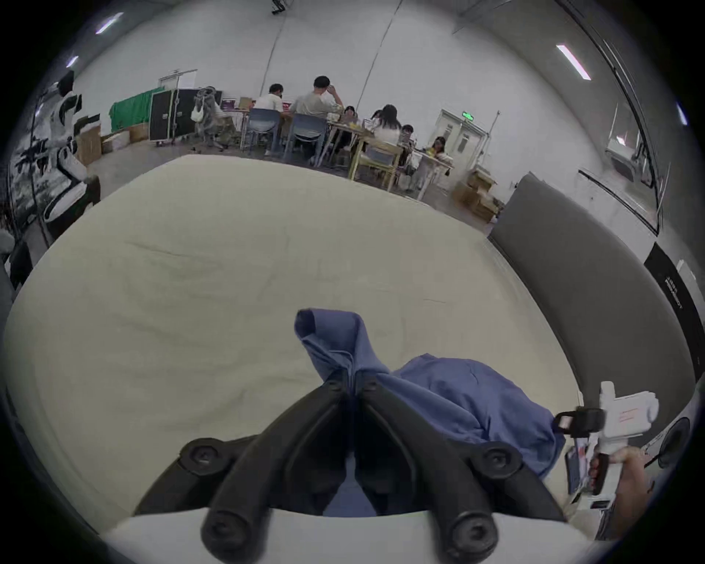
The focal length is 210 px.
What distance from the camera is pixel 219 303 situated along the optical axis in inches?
12.51

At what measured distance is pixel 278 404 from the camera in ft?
0.789

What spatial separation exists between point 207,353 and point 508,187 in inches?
318.87

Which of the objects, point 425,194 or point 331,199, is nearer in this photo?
point 331,199

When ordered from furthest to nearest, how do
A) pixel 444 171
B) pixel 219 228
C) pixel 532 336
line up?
pixel 444 171, pixel 532 336, pixel 219 228

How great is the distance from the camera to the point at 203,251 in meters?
0.387

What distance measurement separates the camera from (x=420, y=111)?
4.058 metres

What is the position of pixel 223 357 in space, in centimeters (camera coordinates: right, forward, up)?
(-19.1, 25.7, -11.0)

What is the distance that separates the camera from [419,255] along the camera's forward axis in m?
0.660

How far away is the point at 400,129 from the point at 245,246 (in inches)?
104.76

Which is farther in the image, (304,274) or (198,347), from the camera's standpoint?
(304,274)

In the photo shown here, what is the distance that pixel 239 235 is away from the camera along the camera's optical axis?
461 millimetres

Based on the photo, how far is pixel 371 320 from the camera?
15.75 inches

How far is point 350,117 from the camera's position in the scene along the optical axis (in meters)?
3.169

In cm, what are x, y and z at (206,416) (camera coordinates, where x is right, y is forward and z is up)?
(-19.0, 19.1, -17.4)

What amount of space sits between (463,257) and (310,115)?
261.9cm

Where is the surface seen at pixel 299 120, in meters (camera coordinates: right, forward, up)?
(-0.697, 2.112, 2.111)

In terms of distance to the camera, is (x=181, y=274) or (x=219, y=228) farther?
(x=219, y=228)

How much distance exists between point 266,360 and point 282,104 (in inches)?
135.82

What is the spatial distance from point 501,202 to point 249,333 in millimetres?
6972

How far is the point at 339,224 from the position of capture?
64.4cm

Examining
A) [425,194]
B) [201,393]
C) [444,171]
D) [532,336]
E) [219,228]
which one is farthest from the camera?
[425,194]

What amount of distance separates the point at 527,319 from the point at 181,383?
1.000 m
